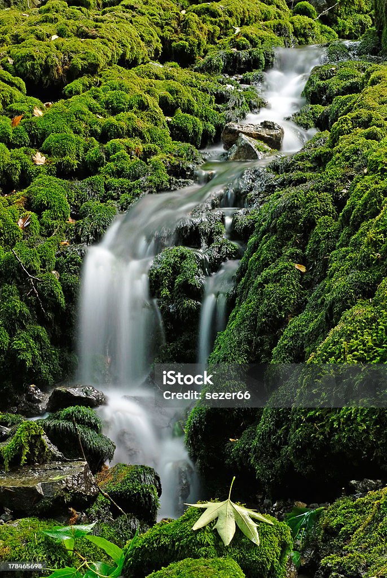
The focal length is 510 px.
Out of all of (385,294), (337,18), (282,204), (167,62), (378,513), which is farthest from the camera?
(337,18)

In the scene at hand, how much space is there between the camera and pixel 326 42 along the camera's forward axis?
14703 millimetres

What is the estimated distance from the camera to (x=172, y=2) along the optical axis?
1359 cm

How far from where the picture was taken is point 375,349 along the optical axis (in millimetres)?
2992

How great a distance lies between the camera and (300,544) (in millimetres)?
2625

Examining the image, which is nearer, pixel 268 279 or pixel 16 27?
pixel 268 279

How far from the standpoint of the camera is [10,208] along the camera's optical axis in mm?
6859

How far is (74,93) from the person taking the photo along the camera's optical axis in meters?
9.65

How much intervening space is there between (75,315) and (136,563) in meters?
4.52

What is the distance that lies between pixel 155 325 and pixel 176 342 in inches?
14.1

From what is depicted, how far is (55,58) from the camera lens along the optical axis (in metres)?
9.82

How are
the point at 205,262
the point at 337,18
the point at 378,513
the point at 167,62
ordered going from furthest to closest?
the point at 337,18 → the point at 167,62 → the point at 205,262 → the point at 378,513

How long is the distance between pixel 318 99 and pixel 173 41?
389 centimetres

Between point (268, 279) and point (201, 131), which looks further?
point (201, 131)

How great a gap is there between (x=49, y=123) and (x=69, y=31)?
3519 mm

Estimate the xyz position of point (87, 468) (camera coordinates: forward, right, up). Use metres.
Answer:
(3.34, -0.70, -1.18)

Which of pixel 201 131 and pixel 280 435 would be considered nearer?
pixel 280 435

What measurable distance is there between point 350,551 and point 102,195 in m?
6.64

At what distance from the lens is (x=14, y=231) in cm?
660

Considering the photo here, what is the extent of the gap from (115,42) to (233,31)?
4.39m

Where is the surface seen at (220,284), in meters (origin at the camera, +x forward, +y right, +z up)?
(5.90, 0.31, 0.05)

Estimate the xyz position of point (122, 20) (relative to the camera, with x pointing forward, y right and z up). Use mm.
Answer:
(11898, -1667, 6278)

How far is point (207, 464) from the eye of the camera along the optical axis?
427 centimetres
